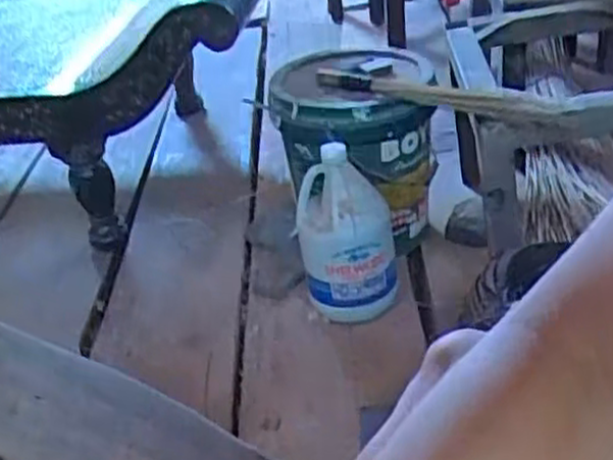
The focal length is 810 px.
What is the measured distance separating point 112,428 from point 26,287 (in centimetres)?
122.9

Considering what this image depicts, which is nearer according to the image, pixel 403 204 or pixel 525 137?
pixel 525 137

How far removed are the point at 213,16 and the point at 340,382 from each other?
2.130 feet

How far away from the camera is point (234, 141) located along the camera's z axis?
2.237m

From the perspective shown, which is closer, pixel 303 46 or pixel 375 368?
pixel 375 368

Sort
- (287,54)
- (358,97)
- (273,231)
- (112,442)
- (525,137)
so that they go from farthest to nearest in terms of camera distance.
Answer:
(287,54), (273,231), (358,97), (525,137), (112,442)

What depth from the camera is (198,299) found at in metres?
1.475

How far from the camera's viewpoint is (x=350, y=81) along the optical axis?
4.428ft

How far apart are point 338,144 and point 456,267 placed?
365mm

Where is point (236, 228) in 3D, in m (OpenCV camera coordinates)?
(-0.137, -0.002, 1.580)

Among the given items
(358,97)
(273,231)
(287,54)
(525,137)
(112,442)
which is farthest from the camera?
(287,54)

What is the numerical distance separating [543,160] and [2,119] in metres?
1.018

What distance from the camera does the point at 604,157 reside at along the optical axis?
4.967 feet

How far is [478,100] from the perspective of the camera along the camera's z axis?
1.153 metres

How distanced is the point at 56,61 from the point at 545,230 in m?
0.993

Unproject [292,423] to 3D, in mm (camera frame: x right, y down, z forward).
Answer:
(-20, 276, 1149)

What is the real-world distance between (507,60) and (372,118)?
406 millimetres

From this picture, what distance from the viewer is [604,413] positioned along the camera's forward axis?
300 mm

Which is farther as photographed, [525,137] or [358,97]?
[358,97]

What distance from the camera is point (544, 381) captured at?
299mm

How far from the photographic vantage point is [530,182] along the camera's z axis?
5.122 feet

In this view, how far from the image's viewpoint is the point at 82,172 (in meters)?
1.608

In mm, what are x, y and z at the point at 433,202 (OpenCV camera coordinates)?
(236, -51, 1480)
